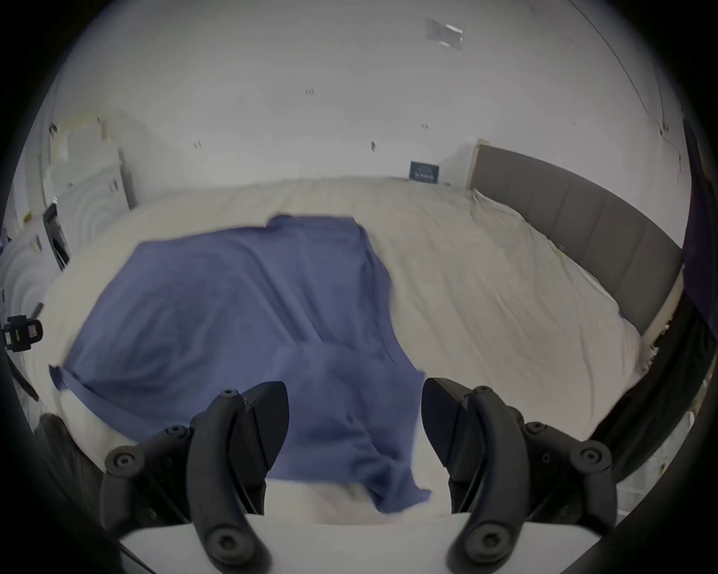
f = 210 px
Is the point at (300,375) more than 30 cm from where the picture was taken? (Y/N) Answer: N
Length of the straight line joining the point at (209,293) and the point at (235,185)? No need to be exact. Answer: 100 cm
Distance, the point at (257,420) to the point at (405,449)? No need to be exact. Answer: 17 cm
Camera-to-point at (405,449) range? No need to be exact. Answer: 17 cm
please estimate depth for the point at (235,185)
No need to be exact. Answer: 97 cm
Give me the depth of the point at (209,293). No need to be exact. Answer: 30 cm
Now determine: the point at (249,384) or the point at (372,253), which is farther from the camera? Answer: the point at (372,253)
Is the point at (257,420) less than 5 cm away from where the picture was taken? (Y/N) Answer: N
